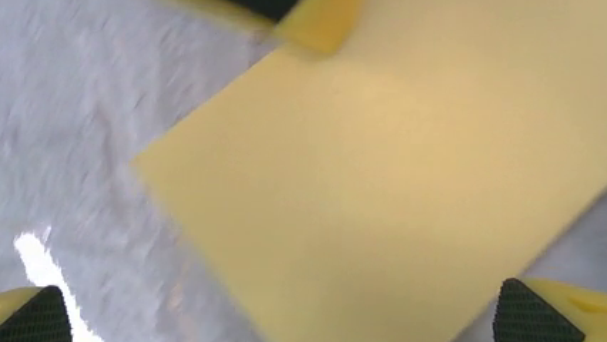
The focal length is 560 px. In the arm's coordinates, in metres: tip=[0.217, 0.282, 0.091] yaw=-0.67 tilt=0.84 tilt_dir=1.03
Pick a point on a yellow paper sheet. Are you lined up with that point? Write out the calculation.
Yellow paper sheet: at (364, 191)
Spot straight below the gripper: (319, 316)
Error right in the image ≈ 0.016 m
Error up in the image ≈ 0.036 m
Image right, in the arm's axes = (cos(yaw), sin(yaw)) = (cos(-0.67), sin(-0.67)) = (0.784, -0.621)
Image up, in the arm's axes = (-sin(yaw), cos(yaw)) = (0.621, 0.784)
Move = error right · image right + error up · image up = 0.016 · (0.784, -0.621) + 0.036 · (0.621, 0.784) = (0.035, 0.018) m
Target = tip + move = (0.217, 0.282) + (0.035, 0.018) = (0.252, 0.300) m
Length of the move = √(0.035² + 0.018²) = 0.039 m
Lined up (within 0.02 m)? 0.039 ≥ 0.02, so no
